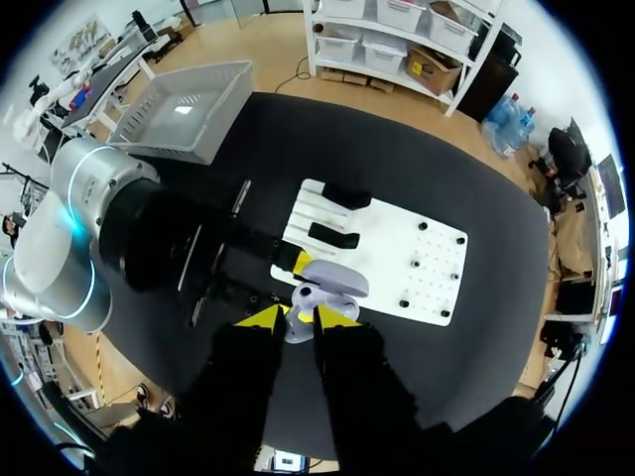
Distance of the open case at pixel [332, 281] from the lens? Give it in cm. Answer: 13.3 cm.
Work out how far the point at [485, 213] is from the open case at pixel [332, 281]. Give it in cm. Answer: 36.8 cm.
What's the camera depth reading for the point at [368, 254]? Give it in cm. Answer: 28.8 cm.
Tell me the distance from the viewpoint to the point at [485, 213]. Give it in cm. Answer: 29.0 cm.
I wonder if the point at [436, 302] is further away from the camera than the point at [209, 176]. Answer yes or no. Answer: No.
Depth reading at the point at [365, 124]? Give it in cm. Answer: 34.6 cm.
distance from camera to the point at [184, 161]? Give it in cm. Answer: 35.6 cm.
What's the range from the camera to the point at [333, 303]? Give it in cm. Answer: 14.3 cm.
